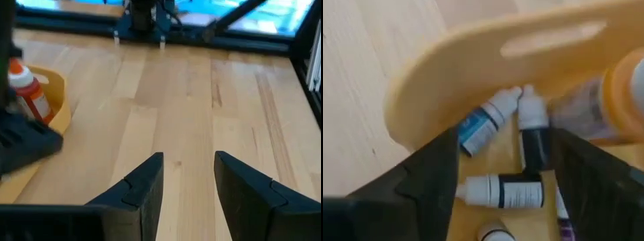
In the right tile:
Give the sideways, vertical and forward/back distances from the fingertips to the tan-orange tray at (463, 56). Answer in a sentence.
Relative to the jaws and in their own frame, the tan-orange tray at (463, 56) is 0.7 inches left, 1.3 inches up and 0.5 inches forward.

